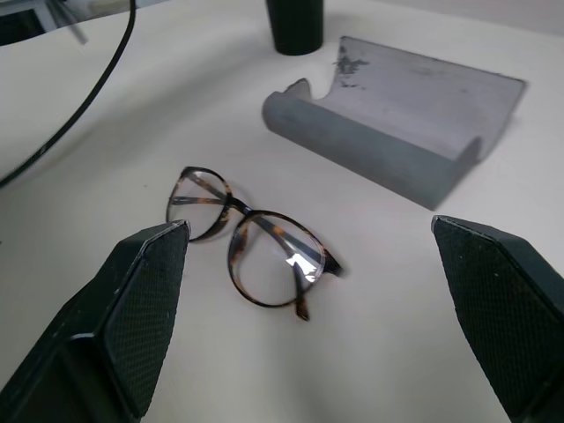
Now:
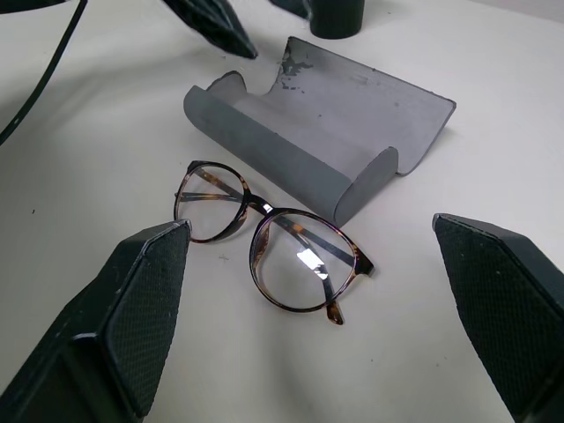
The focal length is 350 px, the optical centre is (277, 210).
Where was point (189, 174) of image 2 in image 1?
[181, 178]
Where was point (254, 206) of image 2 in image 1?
[237, 208]
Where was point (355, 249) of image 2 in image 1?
[323, 250]
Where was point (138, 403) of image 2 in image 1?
on the gripper
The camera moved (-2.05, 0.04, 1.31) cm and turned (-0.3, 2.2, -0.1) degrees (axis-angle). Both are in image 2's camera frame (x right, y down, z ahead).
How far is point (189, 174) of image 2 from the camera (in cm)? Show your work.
In image 1: (181, 178)
Lens distortion: small
Without the rotation = (181, 178) rotated by (0.3, -2.2, 0.1) degrees = (166, 176)
Disparity in x = 166 − 189 = -23 px
Pixels from centre = 166 − 277 = -111 px
Depth = (focal length × move right − pixels from centre × move ahead) / disparity = (350 × (-2.05) − (-111) × 1.31) / (-23) = (-717.5 − (-145.41)) / (-23) = -572.09 / (-23) = 24.9 cm
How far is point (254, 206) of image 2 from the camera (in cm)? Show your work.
In image 1: (237, 208)
Lens distortion: small
Without the rotation = (237, 208) rotated by (0.3, -2.2, 0.1) degrees = (223, 206)
Disparity in x = 223 − 254 = -31 px
Pixels from centre = 223 − 277 = -54 px
Depth = (focal length × move right − pixels from centre × move ahead) / disparity = (350 × (-2.05) − (-54) × 1.31) / (-31) = (-717.5 − (-70.74)) / (-31) = -646.76 / (-31) = 20.9 cm
